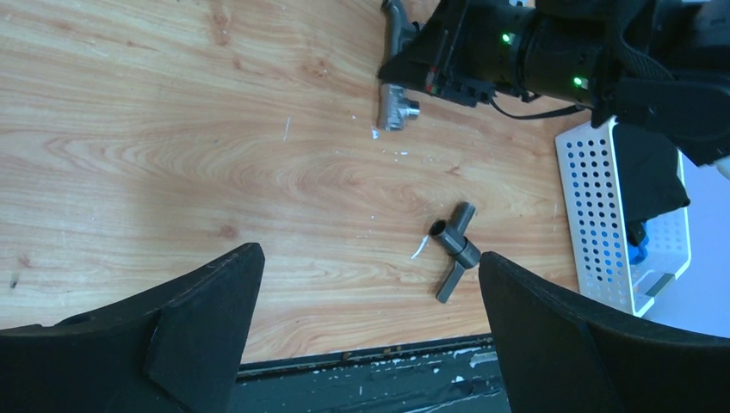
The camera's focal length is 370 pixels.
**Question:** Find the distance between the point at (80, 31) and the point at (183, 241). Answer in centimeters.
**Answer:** 16.4

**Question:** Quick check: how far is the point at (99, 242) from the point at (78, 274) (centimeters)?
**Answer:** 2.6

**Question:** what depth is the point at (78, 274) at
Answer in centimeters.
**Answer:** 26.2

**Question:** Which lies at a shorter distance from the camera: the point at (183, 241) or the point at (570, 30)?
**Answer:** point at (570, 30)

